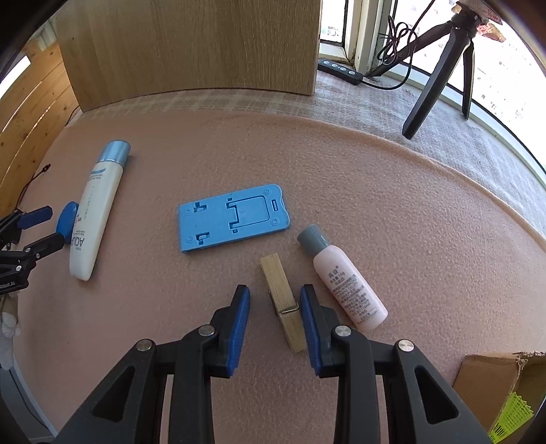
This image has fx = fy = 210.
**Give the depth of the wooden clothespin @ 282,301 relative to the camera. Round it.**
It's 12 cm away.

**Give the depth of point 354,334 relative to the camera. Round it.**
It's 7 cm away.

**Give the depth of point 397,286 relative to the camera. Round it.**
It's 12 cm away.

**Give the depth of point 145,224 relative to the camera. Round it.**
It's 15 cm away.

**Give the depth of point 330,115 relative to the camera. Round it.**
It's 19 cm away.

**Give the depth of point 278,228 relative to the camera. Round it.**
It's 14 cm away.

